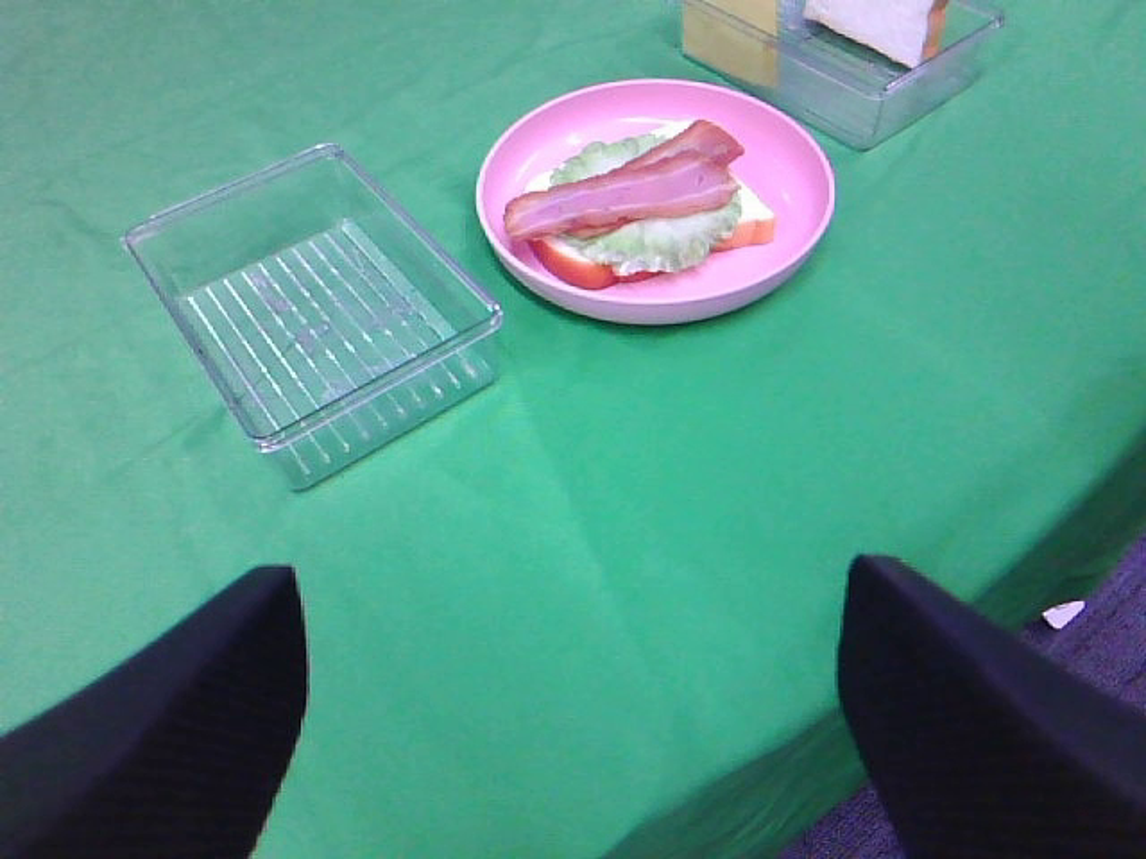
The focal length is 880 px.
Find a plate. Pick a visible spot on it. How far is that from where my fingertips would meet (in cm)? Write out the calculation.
Where the fingertips would meet: pixel (569, 622), depth ~ 12.1 cm
Plate: pixel (781, 165), depth ~ 55.2 cm
Ahead = object depth - fingertip depth = 55.2 - 12.1 = 43.1 cm
Right of the fingertips ~ 13.2 cm
Down from the fingertips ~ -17.2 cm
Distance = sqrt(ahead**2 + right**2 + down**2) = sqrt(43.1**2 + 13.2**2 + (-17.2)**2) = 48.2 cm
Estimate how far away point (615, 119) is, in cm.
58.8
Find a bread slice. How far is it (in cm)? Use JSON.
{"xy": [901, 27], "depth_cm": 62.2}
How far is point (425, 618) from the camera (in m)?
0.39
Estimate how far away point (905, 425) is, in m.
0.44
